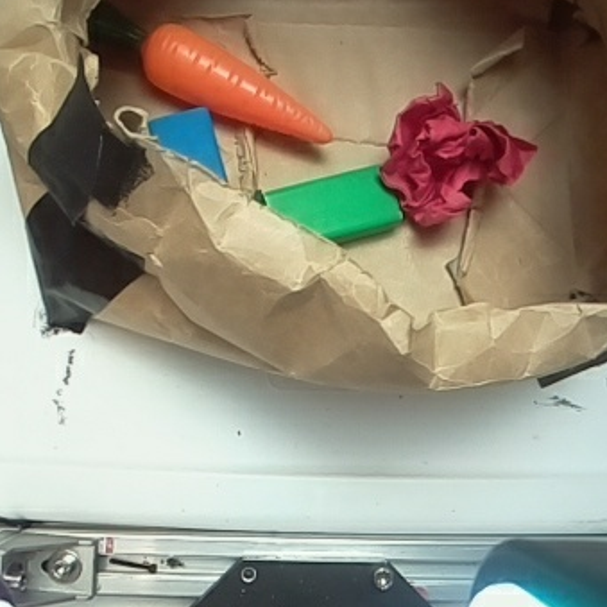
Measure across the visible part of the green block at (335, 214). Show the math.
Physical size: about 3.0 cm
Edge pixels: (326, 178), (342, 241)
Size in the image = sqrt((342 - 326)^2 + (241 - 178)^2) = 65 px
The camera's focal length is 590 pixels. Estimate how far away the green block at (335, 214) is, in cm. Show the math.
Distance from the camera = focal length * physical size / size in the image = 590 * 3.0 / 65 = 27.2 cm
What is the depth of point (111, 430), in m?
0.27
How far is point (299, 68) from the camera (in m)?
0.29
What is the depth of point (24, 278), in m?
0.28
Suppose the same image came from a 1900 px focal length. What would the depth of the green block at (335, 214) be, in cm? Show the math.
Distance from the camera = focal length * physical size / size in the image = 1900 * 3.0 / 65 = 87.7 cm
